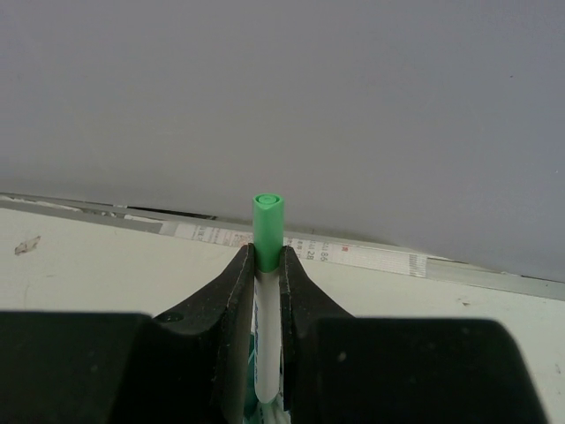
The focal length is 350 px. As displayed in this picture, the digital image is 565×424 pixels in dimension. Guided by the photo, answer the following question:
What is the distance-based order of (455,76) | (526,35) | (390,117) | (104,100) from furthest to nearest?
1. (104,100)
2. (390,117)
3. (455,76)
4. (526,35)

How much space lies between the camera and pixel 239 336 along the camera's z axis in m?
0.090

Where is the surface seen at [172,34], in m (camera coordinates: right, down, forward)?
(-0.090, -0.150, 0.280)

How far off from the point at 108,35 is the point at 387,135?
0.258m

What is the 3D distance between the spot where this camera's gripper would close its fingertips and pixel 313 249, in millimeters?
256

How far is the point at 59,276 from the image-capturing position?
1.297 ft

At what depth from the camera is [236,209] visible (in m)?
0.439

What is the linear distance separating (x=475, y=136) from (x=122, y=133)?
0.355m

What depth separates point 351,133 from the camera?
31.2cm

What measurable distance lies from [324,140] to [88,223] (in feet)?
1.082

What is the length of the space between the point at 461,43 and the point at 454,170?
115 millimetres

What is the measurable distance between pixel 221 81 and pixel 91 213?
0.298 m

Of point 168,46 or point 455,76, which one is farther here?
point 168,46

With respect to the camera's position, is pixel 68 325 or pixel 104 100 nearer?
pixel 68 325

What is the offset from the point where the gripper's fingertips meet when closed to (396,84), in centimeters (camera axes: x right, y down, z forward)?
(9.5, -11.9, 11.7)

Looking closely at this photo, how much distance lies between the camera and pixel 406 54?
247 mm

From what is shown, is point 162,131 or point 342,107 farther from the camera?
point 162,131

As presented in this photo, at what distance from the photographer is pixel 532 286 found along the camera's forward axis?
1.136 feet

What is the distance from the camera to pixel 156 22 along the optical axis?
0.904 ft

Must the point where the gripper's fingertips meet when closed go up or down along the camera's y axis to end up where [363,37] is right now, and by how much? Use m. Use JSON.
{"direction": "up", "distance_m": 0.145}

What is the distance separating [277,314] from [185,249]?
27.4cm

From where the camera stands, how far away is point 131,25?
0.926ft

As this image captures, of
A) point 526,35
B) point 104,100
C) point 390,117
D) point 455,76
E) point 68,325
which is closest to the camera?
point 68,325

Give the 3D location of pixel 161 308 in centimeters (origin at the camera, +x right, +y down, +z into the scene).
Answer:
(-12.6, 9.4, 35.5)

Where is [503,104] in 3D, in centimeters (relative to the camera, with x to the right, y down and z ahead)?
(16.5, -8.4, 25.6)

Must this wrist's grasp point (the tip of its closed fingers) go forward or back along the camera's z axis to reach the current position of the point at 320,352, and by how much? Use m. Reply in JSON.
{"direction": "back", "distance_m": 0.115}

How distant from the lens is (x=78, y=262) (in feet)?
1.332
